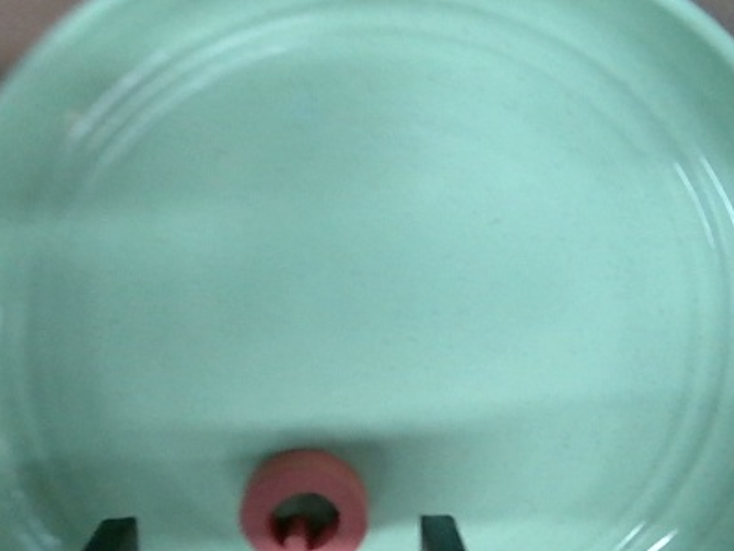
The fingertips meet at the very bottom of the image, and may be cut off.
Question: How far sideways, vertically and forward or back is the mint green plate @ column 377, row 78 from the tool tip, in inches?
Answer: Expressed in the hand's own frame, the displacement to the mint green plate is 0.9 inches right, 4.1 inches up and 0.1 inches back.

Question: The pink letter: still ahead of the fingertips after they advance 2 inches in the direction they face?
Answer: no

